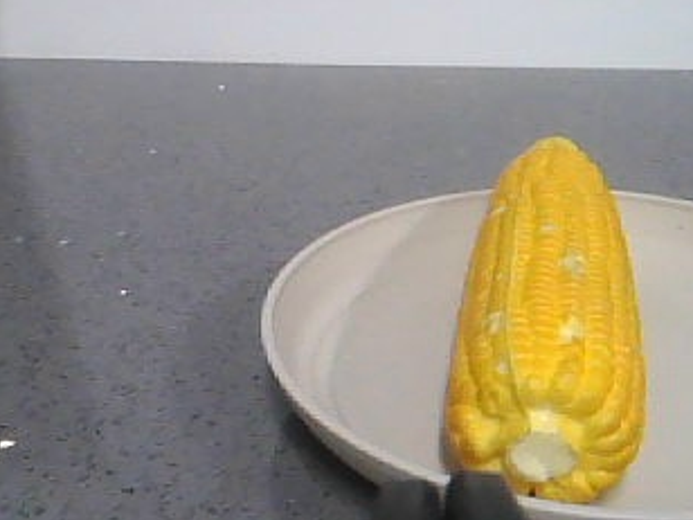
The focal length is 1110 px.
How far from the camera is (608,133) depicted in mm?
551

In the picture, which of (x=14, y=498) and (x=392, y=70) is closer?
(x=14, y=498)

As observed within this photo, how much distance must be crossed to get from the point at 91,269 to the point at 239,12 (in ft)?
0.942

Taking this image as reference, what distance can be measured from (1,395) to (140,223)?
126 mm

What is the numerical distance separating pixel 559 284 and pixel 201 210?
210 millimetres

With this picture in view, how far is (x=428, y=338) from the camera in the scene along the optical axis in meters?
0.347

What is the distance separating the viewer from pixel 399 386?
32.3 cm

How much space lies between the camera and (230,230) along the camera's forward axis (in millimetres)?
444

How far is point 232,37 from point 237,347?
346mm

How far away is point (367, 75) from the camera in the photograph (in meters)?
0.647

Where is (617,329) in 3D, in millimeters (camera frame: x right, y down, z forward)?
(70, 18, 283)

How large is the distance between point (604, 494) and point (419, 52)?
428 mm

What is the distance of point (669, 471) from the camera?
28.5 centimetres

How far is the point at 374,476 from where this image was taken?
0.873ft

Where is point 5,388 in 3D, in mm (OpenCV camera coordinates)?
(-101, 38, 340)

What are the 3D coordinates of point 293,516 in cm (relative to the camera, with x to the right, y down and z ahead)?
(-1.3, 6.5, 28.1)

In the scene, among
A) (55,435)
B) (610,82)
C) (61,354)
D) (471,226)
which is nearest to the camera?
(55,435)

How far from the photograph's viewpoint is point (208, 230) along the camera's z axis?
445 millimetres

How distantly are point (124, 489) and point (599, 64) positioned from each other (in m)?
0.457

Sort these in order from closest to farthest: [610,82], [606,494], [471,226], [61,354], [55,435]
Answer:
[606,494] < [55,435] < [61,354] < [471,226] < [610,82]

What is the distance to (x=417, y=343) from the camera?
1.130ft

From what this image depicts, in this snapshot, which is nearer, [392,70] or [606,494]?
[606,494]

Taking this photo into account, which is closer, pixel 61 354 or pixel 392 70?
pixel 61 354
